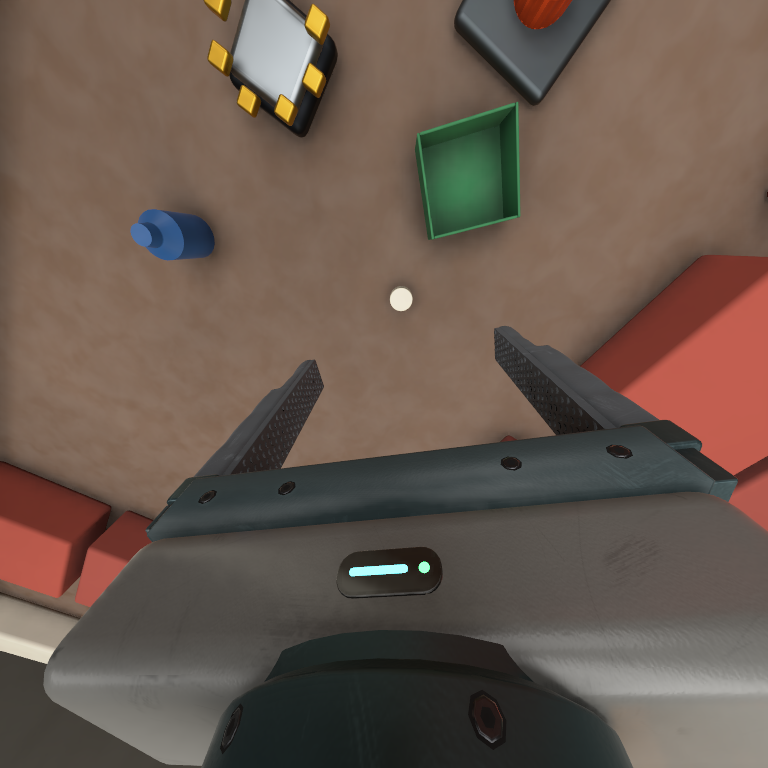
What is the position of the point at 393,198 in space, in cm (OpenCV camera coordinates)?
(1.2, -23.8, 36.1)

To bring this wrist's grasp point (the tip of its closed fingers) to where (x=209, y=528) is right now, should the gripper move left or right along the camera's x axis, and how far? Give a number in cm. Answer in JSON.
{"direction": "left", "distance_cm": 5.7}

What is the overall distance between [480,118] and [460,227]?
0.10 metres

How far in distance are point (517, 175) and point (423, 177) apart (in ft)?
0.33

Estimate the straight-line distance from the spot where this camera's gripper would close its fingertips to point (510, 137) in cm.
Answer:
28.6

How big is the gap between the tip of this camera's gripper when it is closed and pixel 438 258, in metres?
0.25

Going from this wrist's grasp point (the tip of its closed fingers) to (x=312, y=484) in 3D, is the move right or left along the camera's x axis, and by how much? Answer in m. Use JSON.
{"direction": "left", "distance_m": 0.034}

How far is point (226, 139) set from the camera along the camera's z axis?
0.34 m

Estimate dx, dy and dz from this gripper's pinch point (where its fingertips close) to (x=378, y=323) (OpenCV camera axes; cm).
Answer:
(-2.3, -7.5, 22.7)

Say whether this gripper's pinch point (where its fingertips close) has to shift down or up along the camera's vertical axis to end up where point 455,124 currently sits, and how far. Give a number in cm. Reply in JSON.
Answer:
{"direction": "up", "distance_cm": 24.4}

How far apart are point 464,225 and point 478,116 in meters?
0.10

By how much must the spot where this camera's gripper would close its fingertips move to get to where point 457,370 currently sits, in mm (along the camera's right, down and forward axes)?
(106, -4, 255)

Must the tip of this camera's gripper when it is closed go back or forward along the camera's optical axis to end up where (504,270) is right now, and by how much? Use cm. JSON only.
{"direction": "forward", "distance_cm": 18.4}

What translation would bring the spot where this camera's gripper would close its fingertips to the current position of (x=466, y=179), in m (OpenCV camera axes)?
(0.087, -0.232, 0.137)

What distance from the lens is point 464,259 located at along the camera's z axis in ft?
1.27

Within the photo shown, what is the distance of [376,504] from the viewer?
66mm

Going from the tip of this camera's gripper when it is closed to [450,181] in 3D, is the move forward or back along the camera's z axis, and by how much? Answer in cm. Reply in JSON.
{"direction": "forward", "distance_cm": 13.9}

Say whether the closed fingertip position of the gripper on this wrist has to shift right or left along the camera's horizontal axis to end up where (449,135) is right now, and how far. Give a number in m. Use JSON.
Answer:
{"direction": "right", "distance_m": 0.058}

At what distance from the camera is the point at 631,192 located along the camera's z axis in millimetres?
344

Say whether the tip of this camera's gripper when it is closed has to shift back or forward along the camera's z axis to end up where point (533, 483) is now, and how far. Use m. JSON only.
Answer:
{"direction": "back", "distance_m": 0.145}
